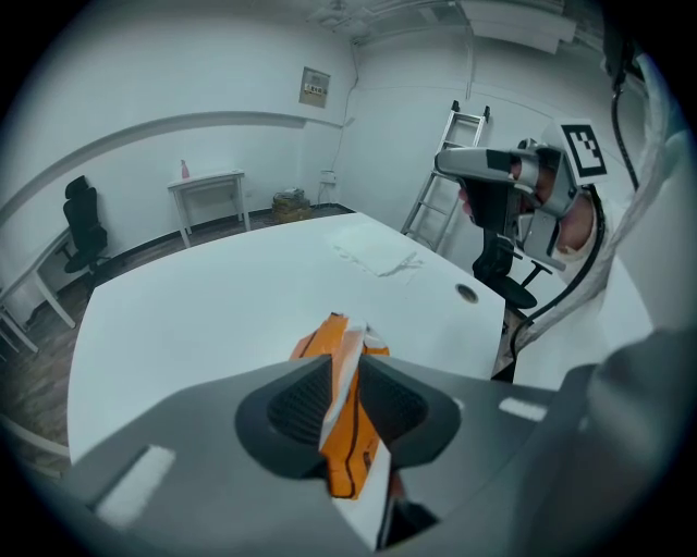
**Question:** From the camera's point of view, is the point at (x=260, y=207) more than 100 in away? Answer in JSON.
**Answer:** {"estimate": false}

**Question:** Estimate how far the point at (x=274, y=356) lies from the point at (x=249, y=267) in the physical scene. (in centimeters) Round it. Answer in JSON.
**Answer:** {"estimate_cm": 18}

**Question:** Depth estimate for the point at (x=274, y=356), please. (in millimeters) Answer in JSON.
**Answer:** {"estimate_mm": 178}

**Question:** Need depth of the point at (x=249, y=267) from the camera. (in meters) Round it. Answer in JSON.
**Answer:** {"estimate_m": 0.29}

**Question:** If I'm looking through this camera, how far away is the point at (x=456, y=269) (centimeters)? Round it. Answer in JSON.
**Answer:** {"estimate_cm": 40}

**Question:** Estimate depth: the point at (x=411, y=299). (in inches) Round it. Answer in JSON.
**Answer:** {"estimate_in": 11}

